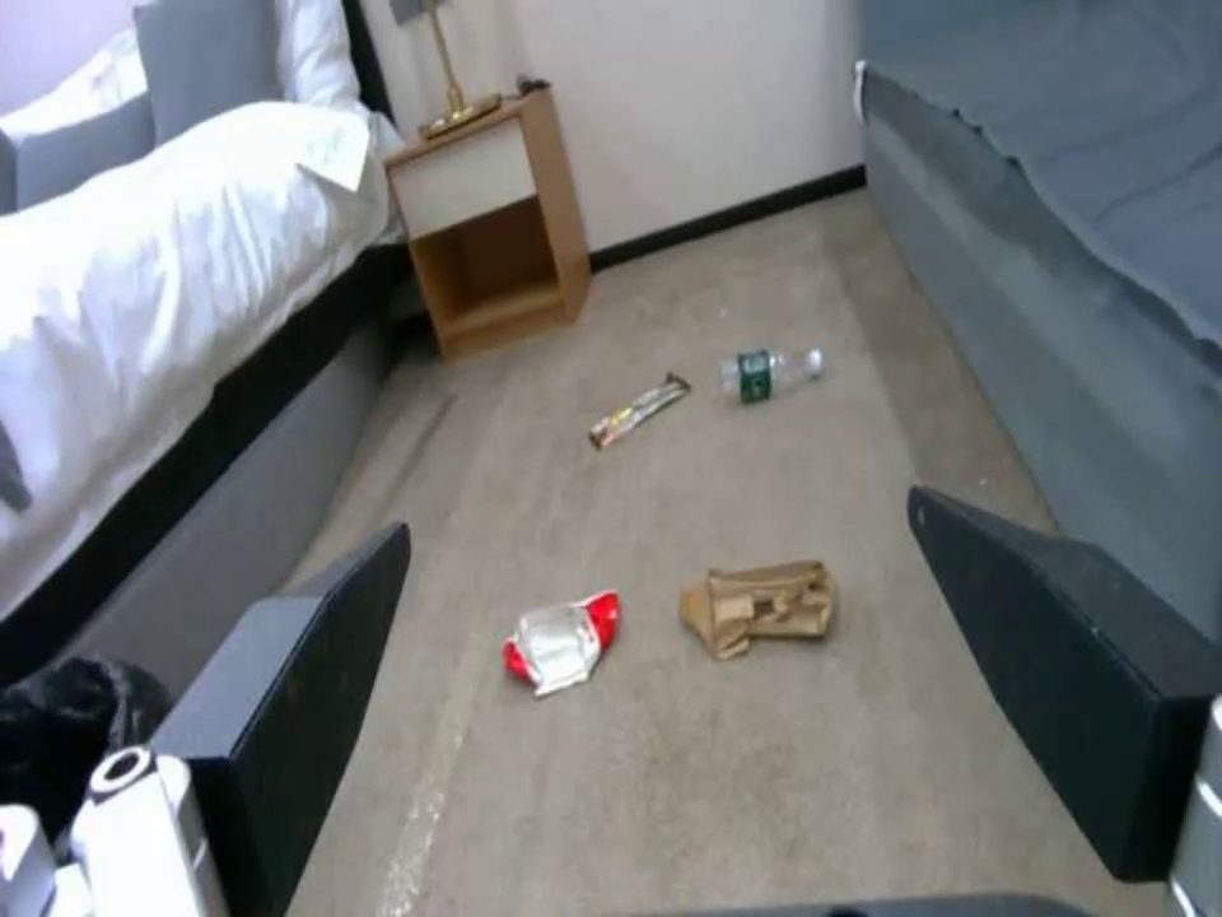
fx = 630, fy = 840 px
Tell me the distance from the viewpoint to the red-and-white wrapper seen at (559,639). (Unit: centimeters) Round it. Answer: 79 centimeters
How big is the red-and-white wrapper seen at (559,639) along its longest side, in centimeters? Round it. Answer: 14 centimeters
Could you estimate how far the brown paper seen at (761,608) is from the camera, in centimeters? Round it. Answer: 72 centimeters
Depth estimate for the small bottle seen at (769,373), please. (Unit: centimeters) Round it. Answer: 108 centimeters
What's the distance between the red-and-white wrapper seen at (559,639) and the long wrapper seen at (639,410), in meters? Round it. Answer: 0.50 meters
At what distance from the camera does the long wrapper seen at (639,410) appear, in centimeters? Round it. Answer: 121 centimeters
